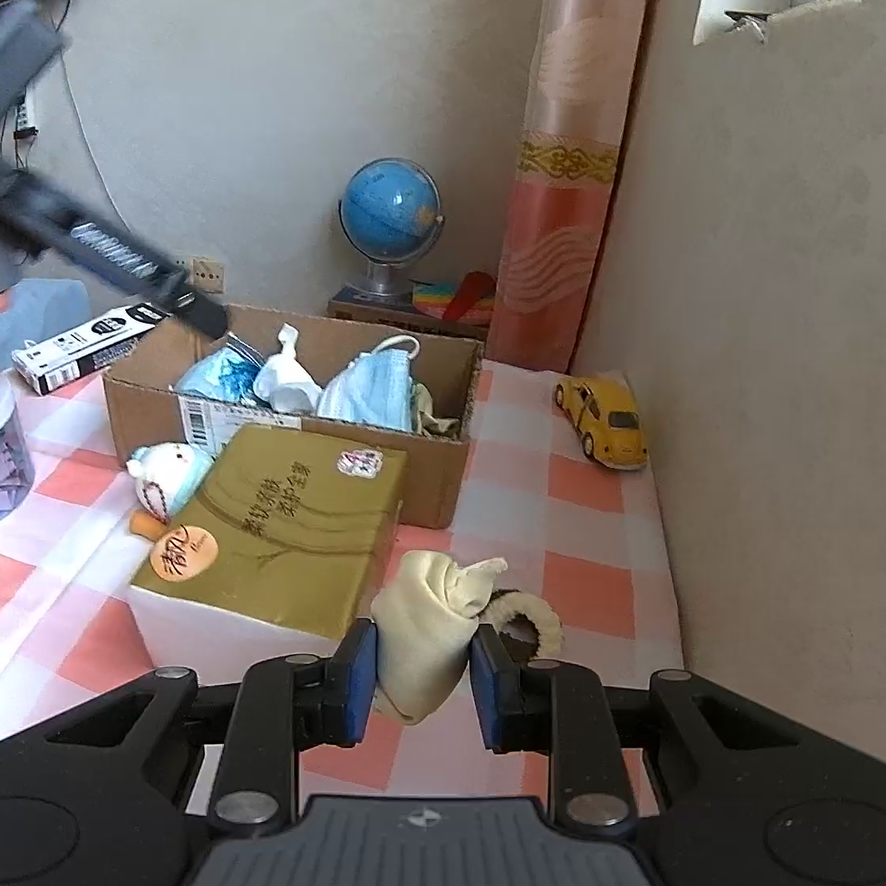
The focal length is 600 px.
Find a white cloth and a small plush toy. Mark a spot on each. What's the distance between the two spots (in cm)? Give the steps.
White cloth: at (428, 608), depth ≈ 13.8 cm
Small plush toy: at (167, 474), depth ≈ 30.4 cm
Difference in the image plane ≈ 14.7 cm
Depth difference = 30.4 − 13.8 = 16.6 cm
Total distance = √(difference in the image plane² + depth difference²) = √(14.7² + 16.6²) = 22.2 cm
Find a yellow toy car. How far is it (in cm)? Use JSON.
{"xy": [596, 407], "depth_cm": 44.0}
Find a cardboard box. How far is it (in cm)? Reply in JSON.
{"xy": [145, 414], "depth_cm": 33.1}
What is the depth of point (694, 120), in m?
0.429
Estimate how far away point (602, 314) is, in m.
0.782
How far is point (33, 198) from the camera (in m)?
0.164
